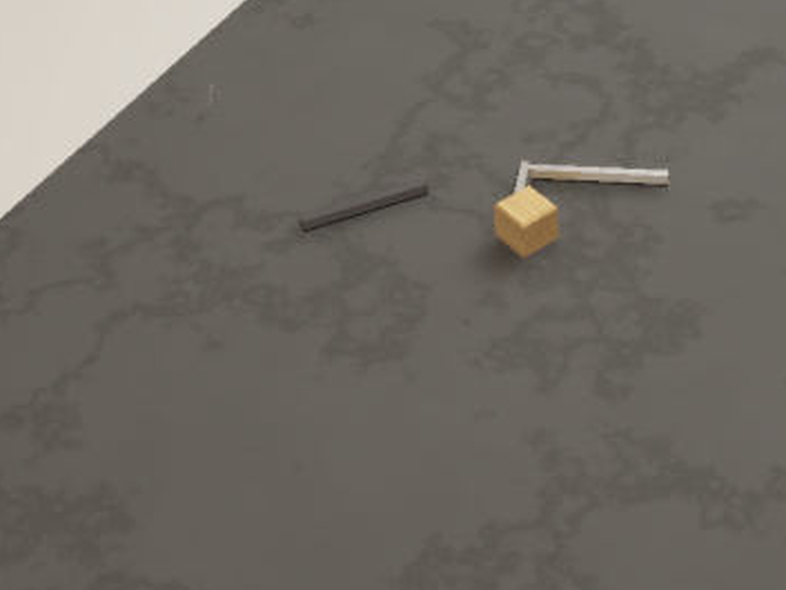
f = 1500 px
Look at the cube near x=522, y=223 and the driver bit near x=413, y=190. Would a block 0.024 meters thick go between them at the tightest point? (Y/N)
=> Y.
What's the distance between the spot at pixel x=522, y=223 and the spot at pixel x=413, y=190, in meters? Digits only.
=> 0.083
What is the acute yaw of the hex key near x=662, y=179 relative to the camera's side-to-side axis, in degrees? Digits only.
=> 11
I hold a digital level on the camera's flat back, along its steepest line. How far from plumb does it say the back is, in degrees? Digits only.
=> 44
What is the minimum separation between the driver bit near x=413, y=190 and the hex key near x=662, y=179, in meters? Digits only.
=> 0.047
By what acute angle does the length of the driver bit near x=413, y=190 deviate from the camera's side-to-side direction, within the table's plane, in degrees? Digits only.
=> 19
